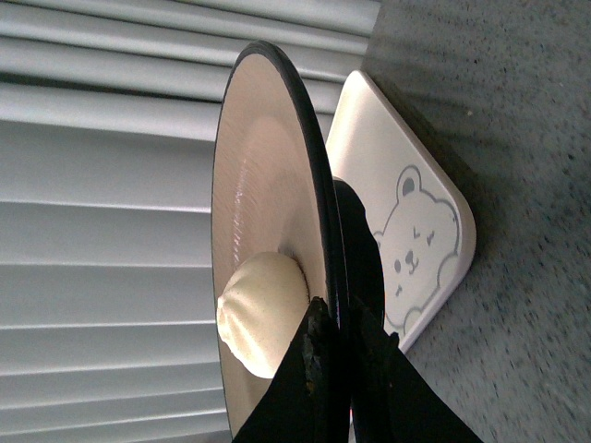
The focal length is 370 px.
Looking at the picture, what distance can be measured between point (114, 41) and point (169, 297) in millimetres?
419

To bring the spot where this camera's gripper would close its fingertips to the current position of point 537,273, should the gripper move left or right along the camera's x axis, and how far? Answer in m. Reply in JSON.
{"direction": "right", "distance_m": 0.102}

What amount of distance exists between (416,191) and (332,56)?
0.663 feet

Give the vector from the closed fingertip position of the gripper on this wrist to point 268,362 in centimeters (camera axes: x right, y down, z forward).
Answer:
(-1.9, 3.4, 5.2)

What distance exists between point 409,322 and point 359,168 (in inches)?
6.70

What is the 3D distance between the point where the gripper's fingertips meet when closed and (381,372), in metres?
0.032

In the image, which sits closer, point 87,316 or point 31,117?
point 31,117

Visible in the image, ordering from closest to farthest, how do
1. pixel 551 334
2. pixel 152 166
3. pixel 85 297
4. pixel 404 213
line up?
1. pixel 551 334
2. pixel 404 213
3. pixel 152 166
4. pixel 85 297

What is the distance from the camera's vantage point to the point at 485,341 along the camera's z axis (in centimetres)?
19.3

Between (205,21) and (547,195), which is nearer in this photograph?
(547,195)

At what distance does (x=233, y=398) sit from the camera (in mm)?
235

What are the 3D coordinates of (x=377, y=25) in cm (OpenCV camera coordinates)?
(7.9, -19.6, 35.6)

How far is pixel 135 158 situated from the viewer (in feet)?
1.468

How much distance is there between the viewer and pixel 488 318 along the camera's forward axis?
19.2cm

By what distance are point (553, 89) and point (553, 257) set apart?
75 millimetres

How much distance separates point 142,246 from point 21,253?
5.98 inches

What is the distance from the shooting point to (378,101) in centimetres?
31.3

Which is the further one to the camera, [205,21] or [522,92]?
[205,21]

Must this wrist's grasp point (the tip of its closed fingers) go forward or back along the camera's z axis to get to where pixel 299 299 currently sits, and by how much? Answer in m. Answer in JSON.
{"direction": "forward", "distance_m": 0.057}

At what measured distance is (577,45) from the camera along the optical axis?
0.154 m

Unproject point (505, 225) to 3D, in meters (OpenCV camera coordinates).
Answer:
(0.106, 0.000, 0.185)

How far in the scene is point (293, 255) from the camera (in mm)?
179

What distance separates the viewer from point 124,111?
0.379m

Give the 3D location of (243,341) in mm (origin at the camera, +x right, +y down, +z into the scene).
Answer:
(-23, 50, 160)

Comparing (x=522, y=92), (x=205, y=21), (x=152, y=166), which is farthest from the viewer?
(x=152, y=166)

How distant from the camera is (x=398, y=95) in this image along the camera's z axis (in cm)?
30.6

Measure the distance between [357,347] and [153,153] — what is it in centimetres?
43.7
